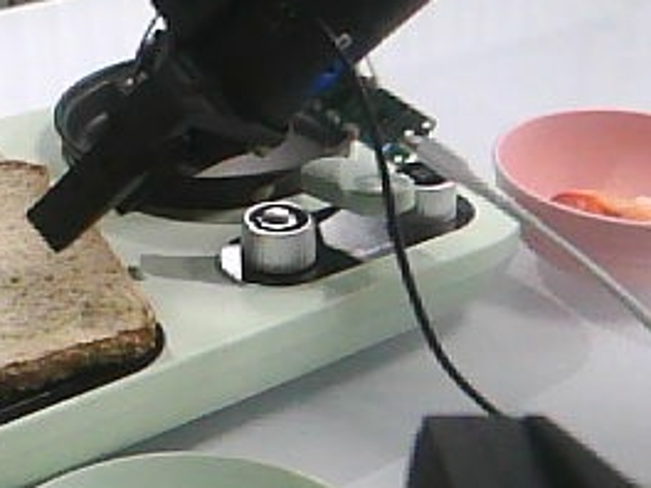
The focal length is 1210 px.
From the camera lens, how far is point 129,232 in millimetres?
556

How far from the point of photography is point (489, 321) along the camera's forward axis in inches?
24.16

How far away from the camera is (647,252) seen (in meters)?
0.59

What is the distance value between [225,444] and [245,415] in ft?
0.07

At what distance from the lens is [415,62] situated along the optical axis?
0.90m

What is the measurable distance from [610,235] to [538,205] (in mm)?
36

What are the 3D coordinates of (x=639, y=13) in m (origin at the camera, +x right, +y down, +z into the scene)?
(0.250, -0.186, 1.006)

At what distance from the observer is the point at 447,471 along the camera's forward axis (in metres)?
0.10

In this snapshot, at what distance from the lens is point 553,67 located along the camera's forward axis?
2.953 feet

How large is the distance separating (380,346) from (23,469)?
20.1cm

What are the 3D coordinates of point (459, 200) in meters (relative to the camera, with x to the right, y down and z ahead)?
(0.064, -0.021, 0.594)

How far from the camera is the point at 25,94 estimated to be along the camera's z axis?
0.83 metres

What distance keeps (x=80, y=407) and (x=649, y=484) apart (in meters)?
0.23

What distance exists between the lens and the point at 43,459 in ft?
1.49

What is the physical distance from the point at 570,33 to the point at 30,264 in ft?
1.95

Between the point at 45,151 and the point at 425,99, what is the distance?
314mm

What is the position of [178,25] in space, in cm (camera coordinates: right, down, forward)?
(-5.3, -7.9, 43.4)

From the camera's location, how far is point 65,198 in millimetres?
450

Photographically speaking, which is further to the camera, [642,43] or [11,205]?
[642,43]

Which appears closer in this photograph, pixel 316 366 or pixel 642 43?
pixel 316 366
